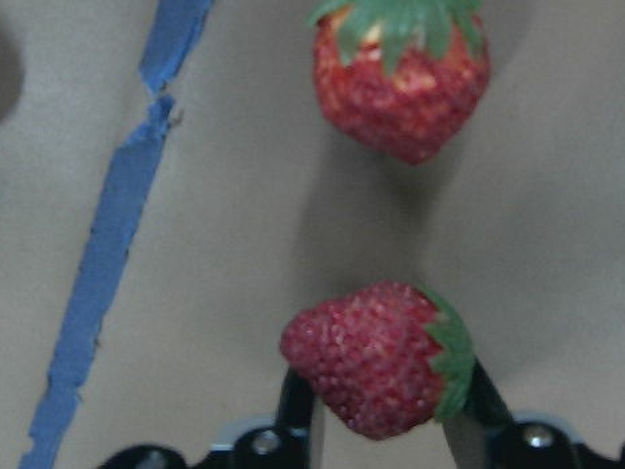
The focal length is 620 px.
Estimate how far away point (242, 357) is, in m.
0.153
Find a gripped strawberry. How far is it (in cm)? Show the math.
Pixel: (376, 359)
Edges: (312, 385), (468, 332)
Span in the image = sqrt((468 - 312)^2 + (385 - 332)^2) = 165 px
Real span: about 3.4 cm
Distance = focal length * real span / span in the image = 620 * 3.4 / 165 = 12.8 cm
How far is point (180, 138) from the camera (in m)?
0.130
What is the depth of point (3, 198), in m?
0.136
